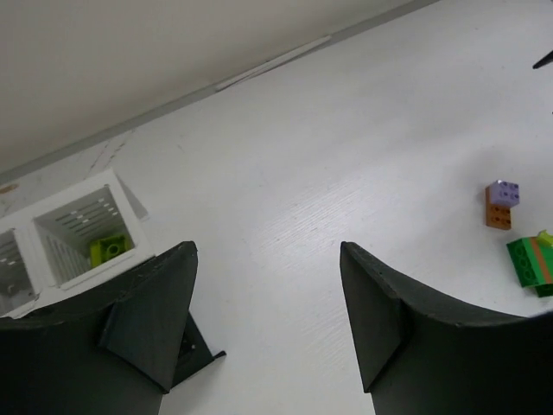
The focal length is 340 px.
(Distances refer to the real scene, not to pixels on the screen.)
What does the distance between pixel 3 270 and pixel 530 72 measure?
851 millimetres

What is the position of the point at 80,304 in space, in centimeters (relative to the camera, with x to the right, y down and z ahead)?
(-4.8, 2.2, 8.1)

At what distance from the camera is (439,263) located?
18.29 inches

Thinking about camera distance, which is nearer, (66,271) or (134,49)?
(66,271)

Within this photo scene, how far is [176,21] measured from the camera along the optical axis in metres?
0.442

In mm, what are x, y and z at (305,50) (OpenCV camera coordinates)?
(47, -287, 598)

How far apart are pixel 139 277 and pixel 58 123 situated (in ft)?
1.573

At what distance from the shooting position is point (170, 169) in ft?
1.605

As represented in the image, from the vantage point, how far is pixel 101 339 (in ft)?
0.237

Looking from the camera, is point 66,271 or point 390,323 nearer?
point 390,323

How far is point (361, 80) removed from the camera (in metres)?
0.574

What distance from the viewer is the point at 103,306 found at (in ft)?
0.255

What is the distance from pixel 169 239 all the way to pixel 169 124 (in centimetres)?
18.6

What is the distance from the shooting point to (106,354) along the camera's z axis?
75 mm

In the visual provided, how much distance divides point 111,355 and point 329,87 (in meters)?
0.558

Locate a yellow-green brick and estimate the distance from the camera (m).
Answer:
(109, 249), 0.396 m

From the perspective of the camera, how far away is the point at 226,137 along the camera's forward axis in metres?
0.515

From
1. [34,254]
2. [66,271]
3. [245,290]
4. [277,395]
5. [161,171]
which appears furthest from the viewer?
[161,171]
